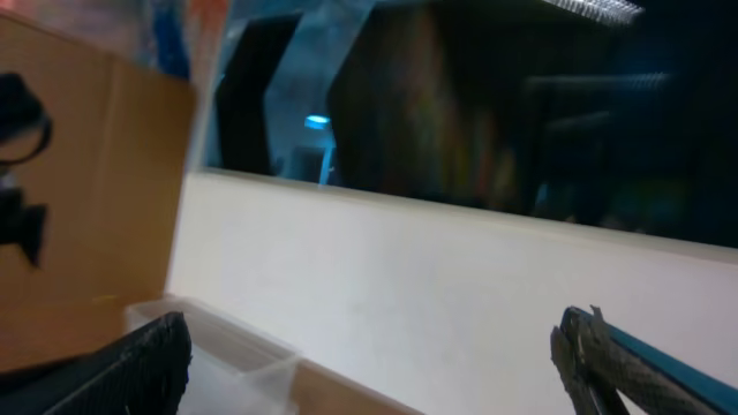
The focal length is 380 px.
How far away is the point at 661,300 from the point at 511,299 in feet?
0.649

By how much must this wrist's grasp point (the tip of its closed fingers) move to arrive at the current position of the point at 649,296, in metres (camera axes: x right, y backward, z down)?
(0.398, -0.424, 0.093)

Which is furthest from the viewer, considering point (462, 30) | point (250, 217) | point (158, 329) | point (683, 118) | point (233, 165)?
point (233, 165)

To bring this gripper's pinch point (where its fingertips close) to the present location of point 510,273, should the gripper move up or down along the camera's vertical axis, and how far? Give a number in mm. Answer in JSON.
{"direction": "down", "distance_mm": 77}

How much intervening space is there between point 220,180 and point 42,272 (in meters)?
0.438

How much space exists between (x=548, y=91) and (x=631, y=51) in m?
0.129

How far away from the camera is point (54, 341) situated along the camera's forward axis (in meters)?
0.699

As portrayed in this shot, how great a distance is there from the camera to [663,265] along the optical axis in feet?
1.694

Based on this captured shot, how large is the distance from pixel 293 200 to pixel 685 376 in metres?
0.837

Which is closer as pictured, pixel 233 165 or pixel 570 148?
pixel 570 148

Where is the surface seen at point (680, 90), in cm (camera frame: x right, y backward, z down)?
(47.2, -55.5, -17.3)

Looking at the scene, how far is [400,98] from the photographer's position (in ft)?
2.614

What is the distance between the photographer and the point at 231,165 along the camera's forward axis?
1.058 m

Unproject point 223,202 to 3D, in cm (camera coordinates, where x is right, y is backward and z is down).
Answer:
(-37.9, -99.4, -0.9)

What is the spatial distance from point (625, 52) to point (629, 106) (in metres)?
0.090

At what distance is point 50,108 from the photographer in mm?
795

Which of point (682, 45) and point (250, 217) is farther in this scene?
point (250, 217)

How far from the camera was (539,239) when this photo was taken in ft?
1.964

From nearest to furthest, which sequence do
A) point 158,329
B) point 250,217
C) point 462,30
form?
1. point 158,329
2. point 462,30
3. point 250,217

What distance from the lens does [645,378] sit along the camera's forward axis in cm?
6.6

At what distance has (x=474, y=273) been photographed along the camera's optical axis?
2.114 ft

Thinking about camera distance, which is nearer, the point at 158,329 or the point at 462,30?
the point at 158,329

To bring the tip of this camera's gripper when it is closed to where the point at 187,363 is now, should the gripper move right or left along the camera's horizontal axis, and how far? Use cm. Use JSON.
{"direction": "left", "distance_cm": 4.6}

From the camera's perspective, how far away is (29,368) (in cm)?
53.5

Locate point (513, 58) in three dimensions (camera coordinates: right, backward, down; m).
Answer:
(0.272, -0.683, -0.271)

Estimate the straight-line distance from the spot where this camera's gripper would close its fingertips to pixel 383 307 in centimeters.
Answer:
65.3

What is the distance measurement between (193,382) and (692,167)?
0.797 metres
